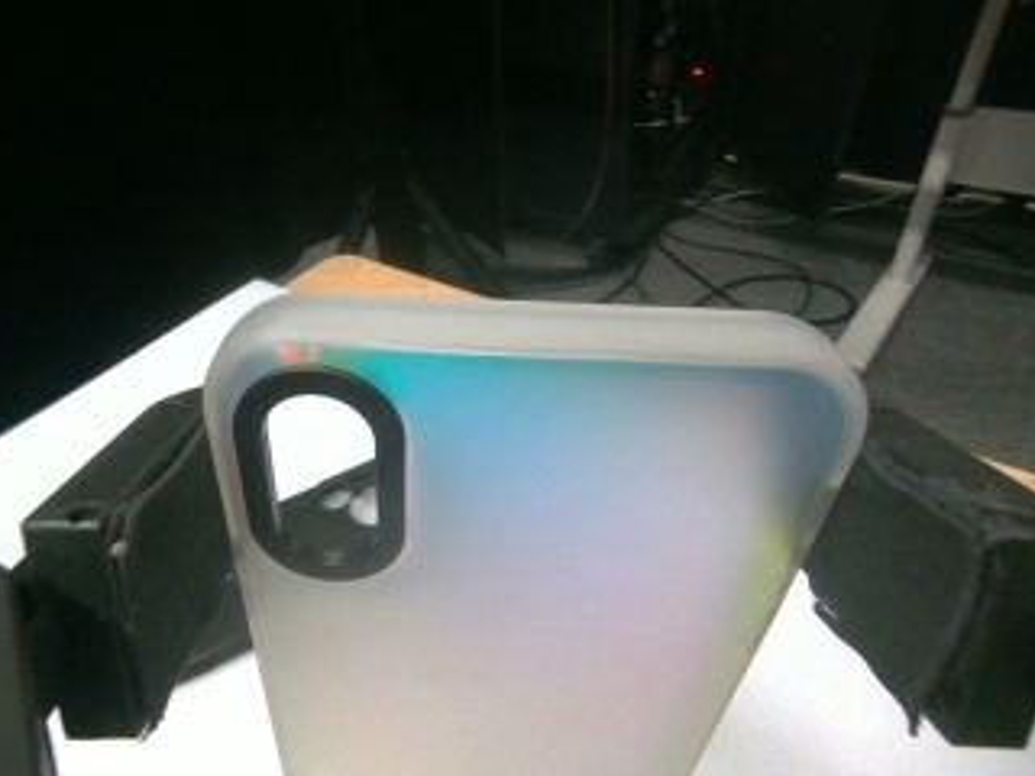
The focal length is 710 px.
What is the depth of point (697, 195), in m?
1.957
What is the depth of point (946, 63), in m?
1.456
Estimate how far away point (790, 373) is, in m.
0.068
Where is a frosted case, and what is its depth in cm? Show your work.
Pixel: (532, 551)
Opposite edges: (231, 535), (813, 535)
Size in the image = 813 − 231 = 582 px
Physical size ≈ 6.6 cm
Distance from the camera = focal length × physical size ÷ size in the image = 710 × 6.6 ÷ 582 = 8.1 cm
